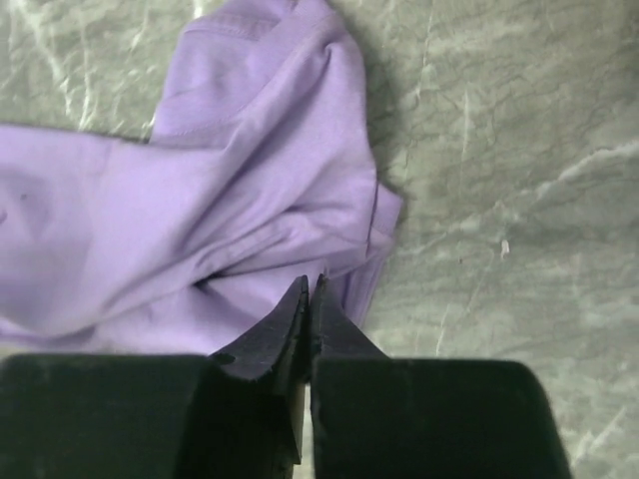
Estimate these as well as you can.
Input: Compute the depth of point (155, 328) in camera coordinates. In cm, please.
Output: Around 22.9 centimeters.
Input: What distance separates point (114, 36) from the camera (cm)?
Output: Around 22.0 centimeters.
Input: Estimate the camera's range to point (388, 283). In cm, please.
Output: Around 21.1 centimeters.
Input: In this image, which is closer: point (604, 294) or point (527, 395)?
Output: Point (527, 395).
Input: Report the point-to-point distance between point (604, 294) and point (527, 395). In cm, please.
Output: Around 18.5 centimeters.
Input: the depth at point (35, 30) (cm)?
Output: Around 23.5 centimeters.
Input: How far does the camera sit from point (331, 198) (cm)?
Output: Around 18.6 centimeters.
